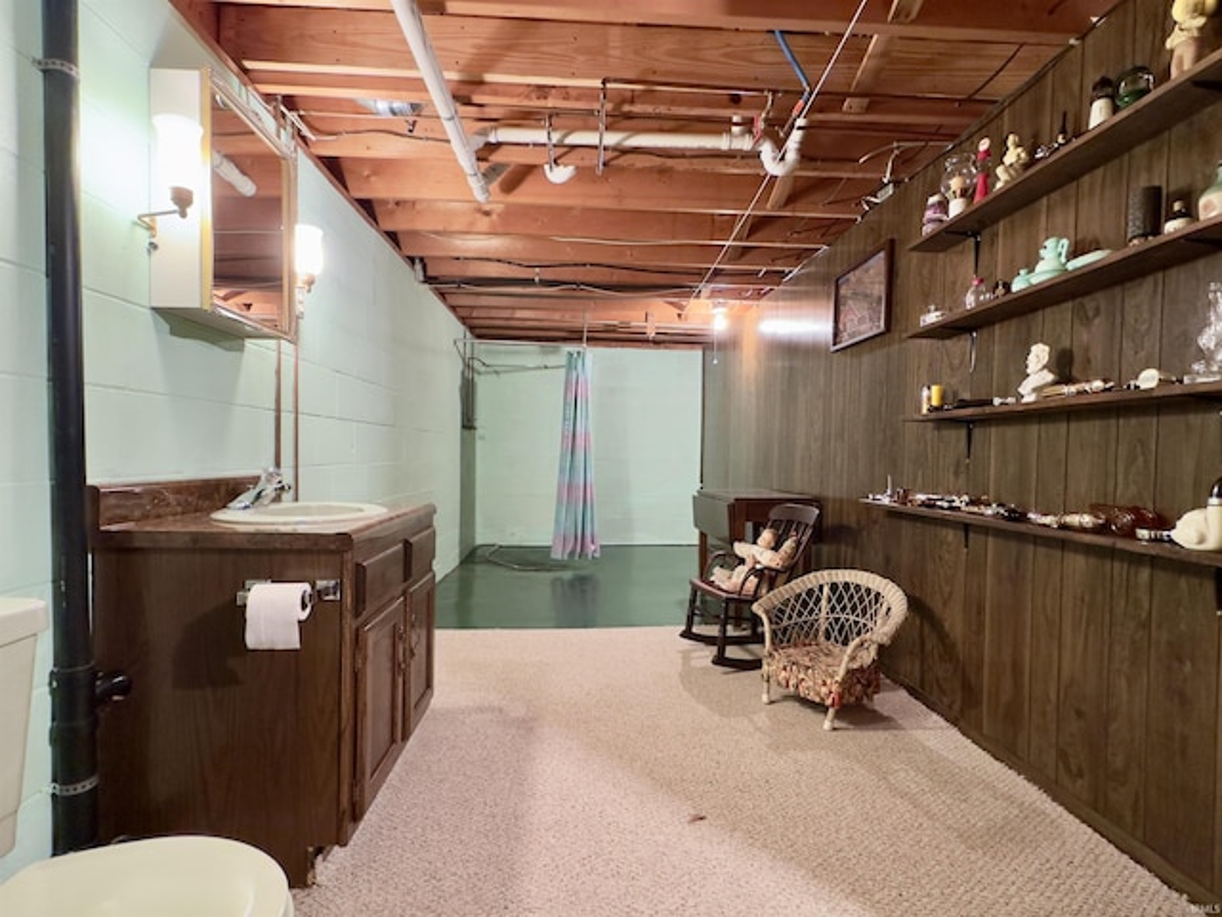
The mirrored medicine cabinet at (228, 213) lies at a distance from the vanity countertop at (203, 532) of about 0.9 m.
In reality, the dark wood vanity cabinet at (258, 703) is 0.9 m wide.
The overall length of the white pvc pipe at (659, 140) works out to 1.1 m.
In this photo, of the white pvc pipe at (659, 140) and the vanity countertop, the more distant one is the white pvc pipe.
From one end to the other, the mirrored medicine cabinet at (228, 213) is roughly 0.7 m.
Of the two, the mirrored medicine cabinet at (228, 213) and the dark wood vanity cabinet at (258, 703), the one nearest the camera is the dark wood vanity cabinet.
